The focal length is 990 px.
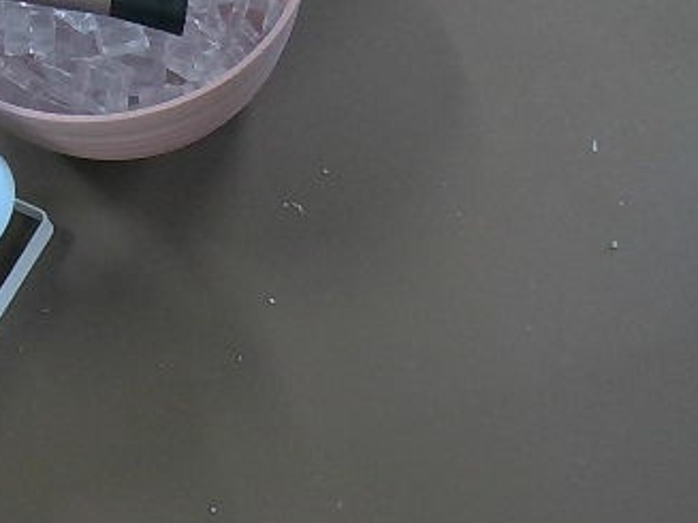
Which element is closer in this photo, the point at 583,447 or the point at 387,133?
the point at 583,447

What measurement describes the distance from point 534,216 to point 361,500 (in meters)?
0.178

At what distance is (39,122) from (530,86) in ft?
0.883

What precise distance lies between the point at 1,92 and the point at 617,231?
318 millimetres

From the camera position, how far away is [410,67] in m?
0.570

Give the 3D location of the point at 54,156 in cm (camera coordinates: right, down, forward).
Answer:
(-15.9, -5.6, 54.1)

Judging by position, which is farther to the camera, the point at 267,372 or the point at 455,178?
the point at 455,178

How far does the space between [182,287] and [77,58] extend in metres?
0.123

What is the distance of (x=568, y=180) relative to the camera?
0.542m

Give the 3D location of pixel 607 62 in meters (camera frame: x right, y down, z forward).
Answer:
(0.145, -0.110, 0.575)

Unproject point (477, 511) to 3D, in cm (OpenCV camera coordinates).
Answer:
(6.1, 11.9, 46.5)

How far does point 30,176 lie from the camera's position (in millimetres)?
535

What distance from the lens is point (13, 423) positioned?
1.564ft

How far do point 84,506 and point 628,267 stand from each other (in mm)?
300

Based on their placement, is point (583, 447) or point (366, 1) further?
point (366, 1)

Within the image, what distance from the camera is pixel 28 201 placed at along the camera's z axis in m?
0.529

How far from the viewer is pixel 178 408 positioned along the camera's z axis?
1.582 feet

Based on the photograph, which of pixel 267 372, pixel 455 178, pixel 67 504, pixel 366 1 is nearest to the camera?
pixel 67 504

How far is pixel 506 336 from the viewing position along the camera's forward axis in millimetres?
503

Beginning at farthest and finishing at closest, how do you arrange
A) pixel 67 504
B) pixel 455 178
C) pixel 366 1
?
1. pixel 366 1
2. pixel 455 178
3. pixel 67 504

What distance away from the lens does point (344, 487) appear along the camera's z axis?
46.8 centimetres

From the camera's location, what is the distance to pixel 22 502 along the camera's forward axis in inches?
18.14

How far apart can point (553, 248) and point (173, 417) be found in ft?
0.703
